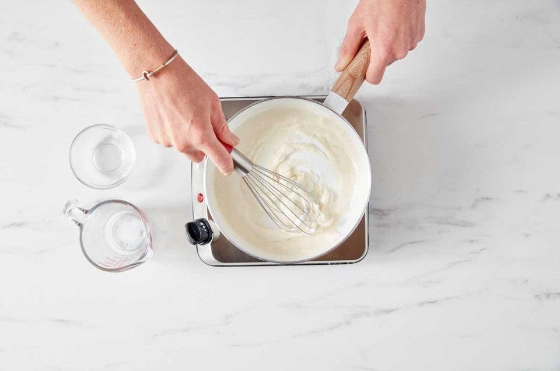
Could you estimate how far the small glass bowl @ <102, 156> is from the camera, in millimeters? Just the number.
885
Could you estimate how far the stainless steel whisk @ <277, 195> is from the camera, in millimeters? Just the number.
829
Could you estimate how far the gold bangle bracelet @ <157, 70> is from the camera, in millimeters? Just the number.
696
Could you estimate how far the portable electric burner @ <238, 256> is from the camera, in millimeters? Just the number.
837
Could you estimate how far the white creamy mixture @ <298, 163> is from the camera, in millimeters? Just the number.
831
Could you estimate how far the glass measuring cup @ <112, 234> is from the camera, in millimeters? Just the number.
875
